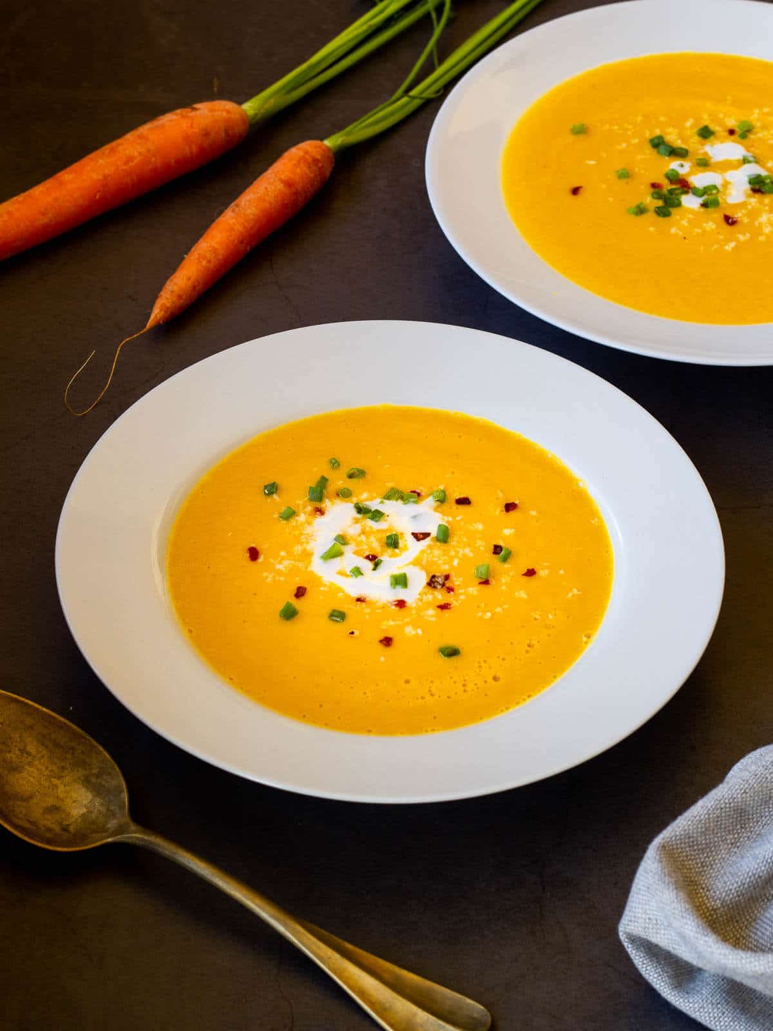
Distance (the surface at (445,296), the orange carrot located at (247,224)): 8.1 cm
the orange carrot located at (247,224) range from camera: 65.8 cm
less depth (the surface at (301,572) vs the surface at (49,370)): The surface at (301,572)
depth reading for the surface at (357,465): 56.7 cm
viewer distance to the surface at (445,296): 64.7 cm
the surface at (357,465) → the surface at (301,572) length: 5.0 cm
